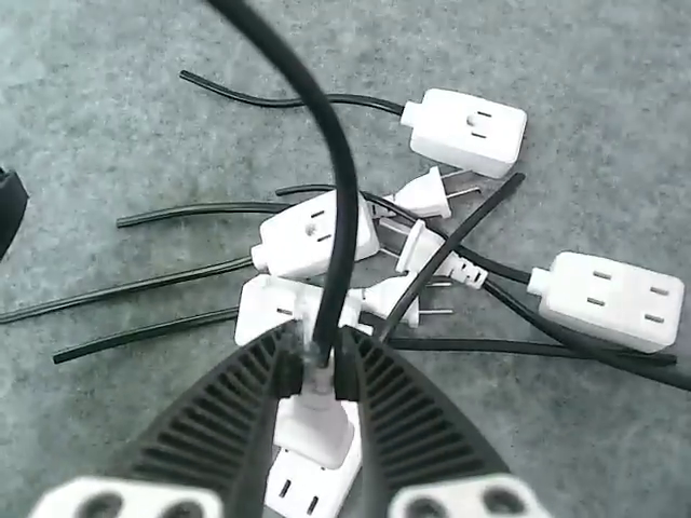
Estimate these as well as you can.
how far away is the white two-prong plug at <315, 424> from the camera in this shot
around 13.0 cm
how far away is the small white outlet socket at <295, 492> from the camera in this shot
around 18.5 cm
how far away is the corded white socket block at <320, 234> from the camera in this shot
around 21.2 cm
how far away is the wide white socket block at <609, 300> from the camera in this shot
around 19.7 cm
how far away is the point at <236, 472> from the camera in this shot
around 8.2 cm
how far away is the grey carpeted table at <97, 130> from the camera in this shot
around 27.8 cm
